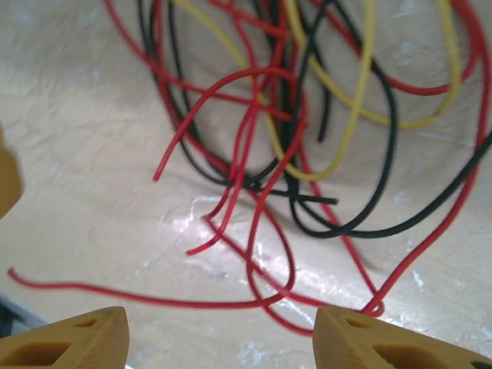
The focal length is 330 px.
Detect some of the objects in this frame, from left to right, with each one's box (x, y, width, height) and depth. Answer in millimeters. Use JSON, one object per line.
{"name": "red wire", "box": [8, 0, 484, 336], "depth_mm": 197}
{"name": "black wire", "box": [138, 0, 199, 204], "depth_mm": 183}
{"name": "yellow wire", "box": [171, 0, 204, 182], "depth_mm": 143}
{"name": "yellow wire", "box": [284, 0, 178, 129], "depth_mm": 144}
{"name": "black wire", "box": [299, 8, 33, 135], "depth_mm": 164}

